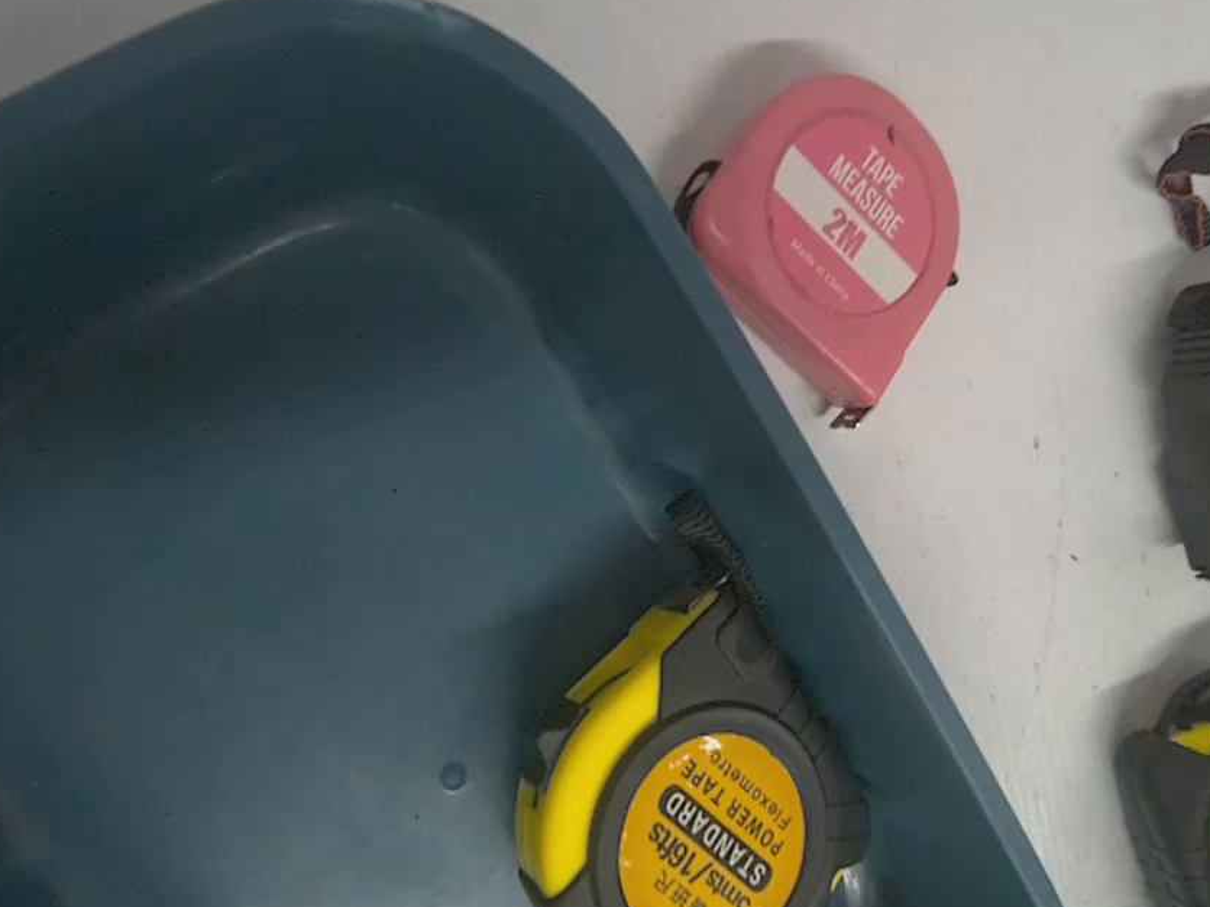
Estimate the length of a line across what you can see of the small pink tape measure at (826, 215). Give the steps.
Physical size ≈ 6.1 cm
Endpoints: (750, 129), (921, 323)
Size in pixels = √((921 - 750)² + (323 - 129)²) = 259 px
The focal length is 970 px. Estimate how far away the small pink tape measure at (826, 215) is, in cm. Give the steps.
Distance = focal length · physical size / size in pixels = 970 · 6.1 / 259 = 22.8 cm
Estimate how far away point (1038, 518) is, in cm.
27.9
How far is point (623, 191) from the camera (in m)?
0.16
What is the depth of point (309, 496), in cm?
20.6
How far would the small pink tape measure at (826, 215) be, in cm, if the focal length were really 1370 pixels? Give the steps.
Distance = focal length · physical size / size in pixels = 1370 · 6.1 / 259 = 32.3 cm
